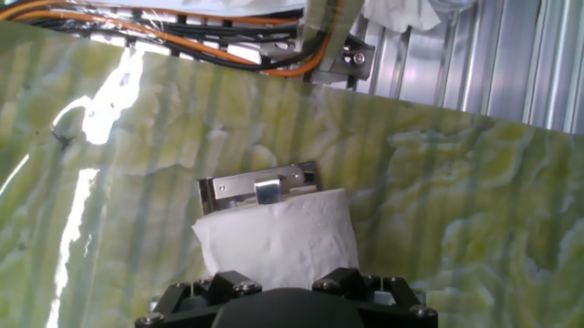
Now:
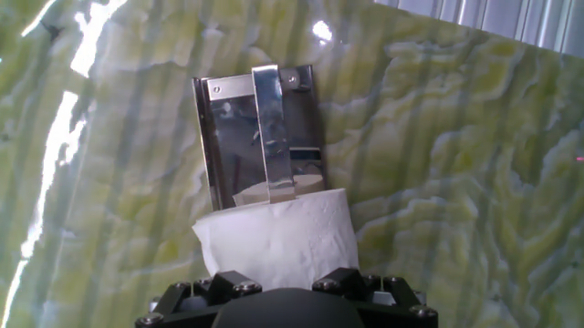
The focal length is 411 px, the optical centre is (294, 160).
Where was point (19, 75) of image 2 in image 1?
[33, 185]
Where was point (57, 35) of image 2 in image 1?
[67, 144]
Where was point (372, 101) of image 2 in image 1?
[378, 192]
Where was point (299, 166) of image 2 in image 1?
hidden
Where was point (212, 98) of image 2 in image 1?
[217, 197]
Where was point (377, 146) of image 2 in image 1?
[385, 237]
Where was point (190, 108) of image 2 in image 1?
[196, 208]
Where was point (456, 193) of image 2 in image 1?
[470, 283]
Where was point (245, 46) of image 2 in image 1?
[250, 145]
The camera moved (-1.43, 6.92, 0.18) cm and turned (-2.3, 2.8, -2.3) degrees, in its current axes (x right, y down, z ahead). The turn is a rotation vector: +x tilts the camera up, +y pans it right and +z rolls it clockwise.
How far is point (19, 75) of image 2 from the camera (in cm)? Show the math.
Same point in image 1: (33, 185)
Lens distortion: small
Without the rotation = (33, 185) rotated by (2.3, -2.8, 2.3) degrees = (4, 158)
Shift in y = 158 - 75 = 83 px
Pixels from centre = 158 - 160 = -2 px
Depth = (focal length * move down - pixels from centre * move ahead) / shift = (411 * 6.92 - (-2) * 0.18) / 83 = (2844.12 - (-0.36)) / 83 = 2844.48 / 83 = 34.3 cm
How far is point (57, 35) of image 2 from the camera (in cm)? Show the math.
Same point in image 1: (67, 144)
Lens distortion: small
Without the rotation = (67, 144) rotated by (2.3, -2.8, 2.3) degrees = (41, 117)
Shift in y = 117 - 35 = 82 px
Pixels from centre = 117 - 160 = -43 px
Depth = (focal length * move down - pixels from centre * move ahead) / shift = (411 * 6.92 - (-43) * 0.18) / 82 = (2844.12 - (-7.74)) / 82 = 2851.86 / 82 = 34.8 cm
